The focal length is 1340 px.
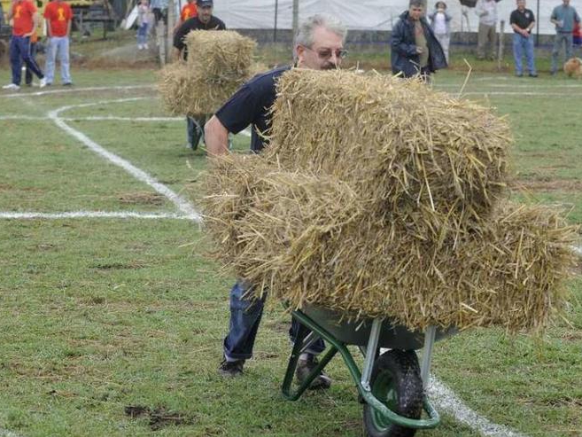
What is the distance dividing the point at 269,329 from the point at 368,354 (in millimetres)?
2561

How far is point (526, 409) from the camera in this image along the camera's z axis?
6490 millimetres

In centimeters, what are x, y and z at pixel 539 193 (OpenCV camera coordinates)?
(249, -25, 1349)

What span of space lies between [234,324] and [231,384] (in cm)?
31

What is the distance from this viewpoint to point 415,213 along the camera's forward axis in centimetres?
529

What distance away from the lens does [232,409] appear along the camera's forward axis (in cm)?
650

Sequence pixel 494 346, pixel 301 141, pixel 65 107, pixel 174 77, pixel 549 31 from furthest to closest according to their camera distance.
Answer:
pixel 549 31
pixel 65 107
pixel 174 77
pixel 494 346
pixel 301 141

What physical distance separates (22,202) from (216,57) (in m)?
4.20

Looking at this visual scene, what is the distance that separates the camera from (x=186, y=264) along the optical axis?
9997 mm

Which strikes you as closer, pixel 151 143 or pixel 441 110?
pixel 441 110

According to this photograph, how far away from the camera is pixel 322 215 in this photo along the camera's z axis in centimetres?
540

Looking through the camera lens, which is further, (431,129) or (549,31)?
(549,31)

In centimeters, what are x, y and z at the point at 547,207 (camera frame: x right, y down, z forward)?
(110, -5, 572)

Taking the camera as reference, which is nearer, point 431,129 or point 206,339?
point 431,129

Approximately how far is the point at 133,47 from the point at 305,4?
16.9 feet

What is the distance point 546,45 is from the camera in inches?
1498

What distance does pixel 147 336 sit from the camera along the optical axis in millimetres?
7906

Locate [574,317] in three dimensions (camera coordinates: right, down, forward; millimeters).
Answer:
(1767, 618, 8371)

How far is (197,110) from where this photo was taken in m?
16.2

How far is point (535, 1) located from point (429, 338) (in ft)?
110

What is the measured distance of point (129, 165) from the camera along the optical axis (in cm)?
1565

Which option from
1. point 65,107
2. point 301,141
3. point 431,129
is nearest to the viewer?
point 431,129

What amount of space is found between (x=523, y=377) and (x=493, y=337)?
85cm
